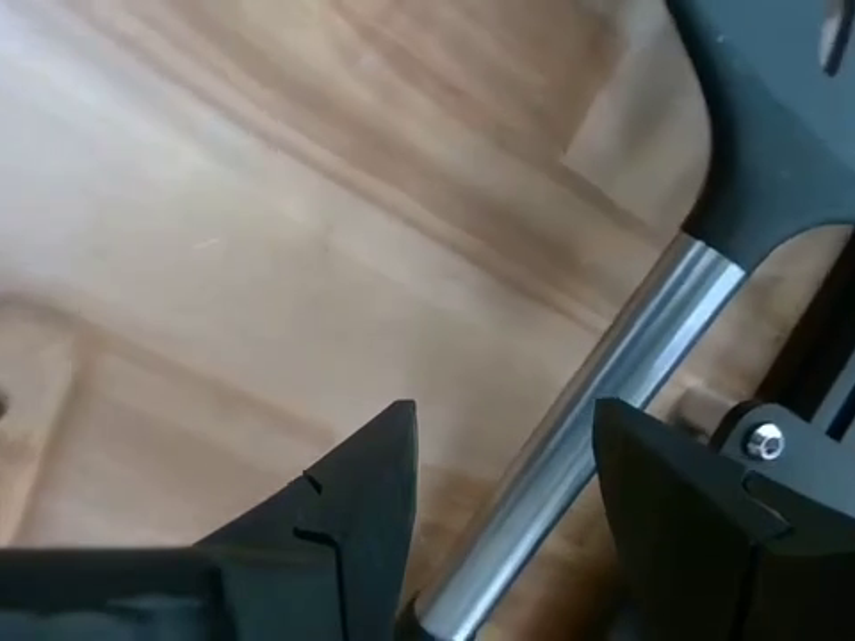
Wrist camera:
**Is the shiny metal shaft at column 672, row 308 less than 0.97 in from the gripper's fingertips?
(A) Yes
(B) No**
(B)

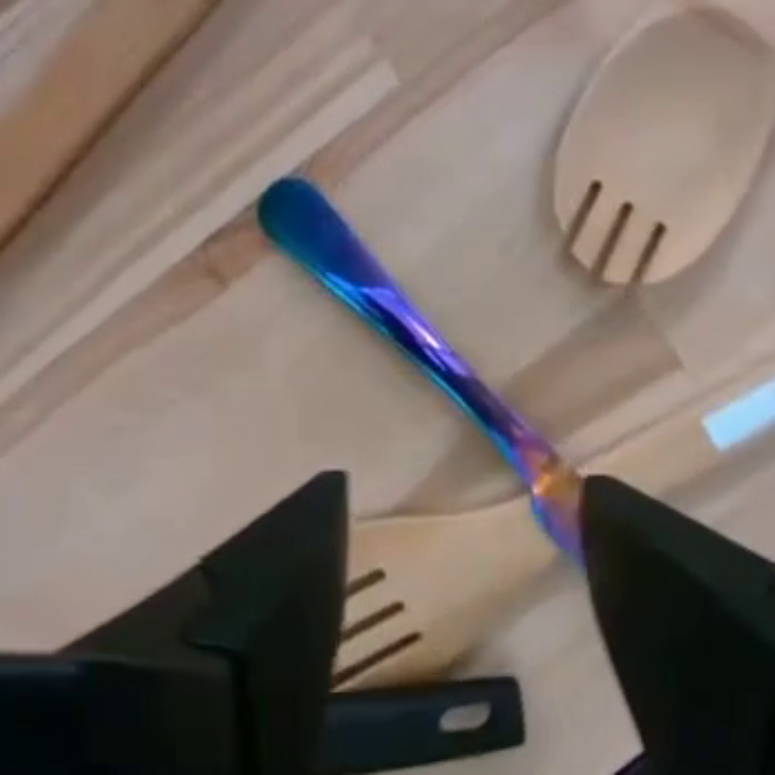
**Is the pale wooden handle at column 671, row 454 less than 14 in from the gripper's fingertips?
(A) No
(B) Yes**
(B)

